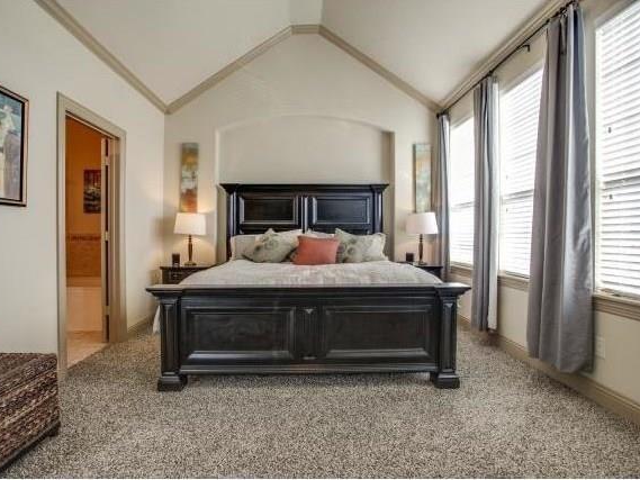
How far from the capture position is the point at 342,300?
2461 mm

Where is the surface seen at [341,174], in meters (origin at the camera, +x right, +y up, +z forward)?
(0.29, 0.90, 4.79)

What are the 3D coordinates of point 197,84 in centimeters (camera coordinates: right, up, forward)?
(-162, 205, 451)

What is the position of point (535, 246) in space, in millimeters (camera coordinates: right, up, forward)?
(1609, -50, 2639)

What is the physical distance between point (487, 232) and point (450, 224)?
1.10 m

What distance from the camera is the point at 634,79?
2107 mm

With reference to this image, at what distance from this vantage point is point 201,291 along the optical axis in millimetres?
2371

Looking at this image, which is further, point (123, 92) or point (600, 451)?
point (123, 92)

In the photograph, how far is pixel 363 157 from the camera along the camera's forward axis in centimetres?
482

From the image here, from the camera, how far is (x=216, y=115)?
4.61 meters

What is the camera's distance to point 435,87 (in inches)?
172

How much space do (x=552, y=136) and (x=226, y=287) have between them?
249 cm

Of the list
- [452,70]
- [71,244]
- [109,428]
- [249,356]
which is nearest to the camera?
[109,428]

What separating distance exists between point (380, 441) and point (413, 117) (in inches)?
162

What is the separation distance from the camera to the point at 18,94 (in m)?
2.17

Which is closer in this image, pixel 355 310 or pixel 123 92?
pixel 355 310

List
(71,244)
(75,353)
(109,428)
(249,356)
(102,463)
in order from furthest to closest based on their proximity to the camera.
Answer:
(71,244)
(75,353)
(249,356)
(109,428)
(102,463)

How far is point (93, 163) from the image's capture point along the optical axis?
15.7 feet

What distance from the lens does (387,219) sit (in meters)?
4.77

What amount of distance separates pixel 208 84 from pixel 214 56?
17.9 inches

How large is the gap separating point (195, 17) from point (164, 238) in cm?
262

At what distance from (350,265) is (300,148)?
7.93 ft

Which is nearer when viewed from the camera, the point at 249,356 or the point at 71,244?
the point at 249,356
